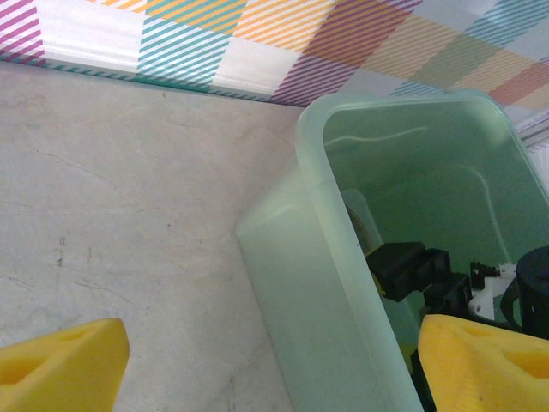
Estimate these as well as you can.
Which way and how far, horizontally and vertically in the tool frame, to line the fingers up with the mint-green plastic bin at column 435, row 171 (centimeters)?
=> 19cm to the right / 6cm down
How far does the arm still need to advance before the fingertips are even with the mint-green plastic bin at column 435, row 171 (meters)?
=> 0.29m
